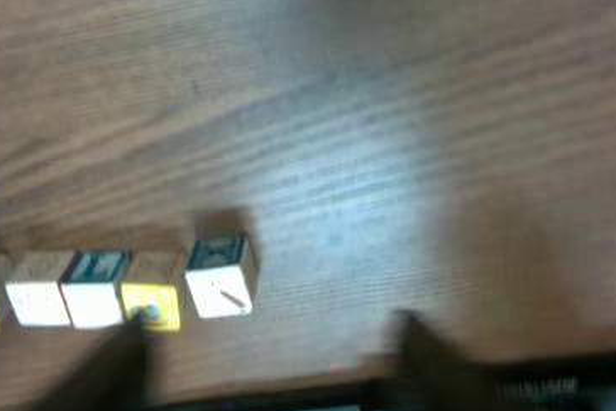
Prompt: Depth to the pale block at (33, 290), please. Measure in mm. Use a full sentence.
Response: The depth of the pale block at (33, 290) is 296 mm.

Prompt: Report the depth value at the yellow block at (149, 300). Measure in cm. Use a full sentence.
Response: The z-distance from the camera to the yellow block at (149, 300) is 29.1 cm.

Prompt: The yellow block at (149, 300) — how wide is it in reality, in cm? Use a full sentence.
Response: Measured across, the yellow block at (149, 300) comes to 3.0 cm.

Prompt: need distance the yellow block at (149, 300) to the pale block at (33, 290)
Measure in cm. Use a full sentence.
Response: The straight-line distance between the yellow block at (149, 300) and the pale block at (33, 290) is 6.5 cm.

